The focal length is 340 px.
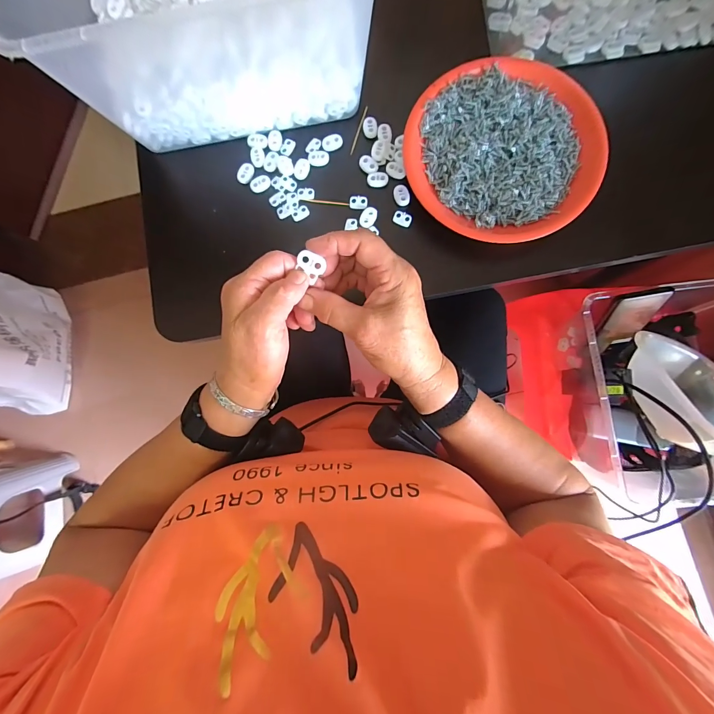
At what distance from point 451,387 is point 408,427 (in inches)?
1.95

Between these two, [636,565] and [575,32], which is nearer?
[636,565]

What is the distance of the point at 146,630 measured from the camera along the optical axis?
0.17 metres

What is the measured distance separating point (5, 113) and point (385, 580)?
5.592 feet

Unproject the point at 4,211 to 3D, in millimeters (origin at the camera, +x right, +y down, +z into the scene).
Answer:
(-1220, -501, 1167)

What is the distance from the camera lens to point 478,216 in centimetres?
34.6

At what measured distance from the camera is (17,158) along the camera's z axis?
1.15m

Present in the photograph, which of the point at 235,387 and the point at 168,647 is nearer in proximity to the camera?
the point at 168,647

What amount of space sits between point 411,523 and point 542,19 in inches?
20.72

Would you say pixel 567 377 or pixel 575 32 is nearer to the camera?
pixel 575 32

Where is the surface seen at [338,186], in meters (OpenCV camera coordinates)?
(-0.020, -0.188, 0.371)

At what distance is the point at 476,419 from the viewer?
290 millimetres

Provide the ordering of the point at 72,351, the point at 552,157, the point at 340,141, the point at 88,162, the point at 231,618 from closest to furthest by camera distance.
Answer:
the point at 231,618, the point at 552,157, the point at 340,141, the point at 72,351, the point at 88,162

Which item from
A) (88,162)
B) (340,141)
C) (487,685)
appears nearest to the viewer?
(487,685)

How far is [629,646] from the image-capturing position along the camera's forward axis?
15.1cm

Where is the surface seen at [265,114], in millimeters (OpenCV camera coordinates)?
(-98, -259, 359)

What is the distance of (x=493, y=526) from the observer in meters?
0.22

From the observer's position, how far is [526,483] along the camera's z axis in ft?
0.99

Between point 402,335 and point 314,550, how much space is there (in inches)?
5.98

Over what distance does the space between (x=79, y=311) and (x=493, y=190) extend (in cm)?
135.2

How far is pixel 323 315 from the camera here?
25.9 cm

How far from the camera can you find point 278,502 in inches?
8.74

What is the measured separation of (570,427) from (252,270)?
0.60 meters
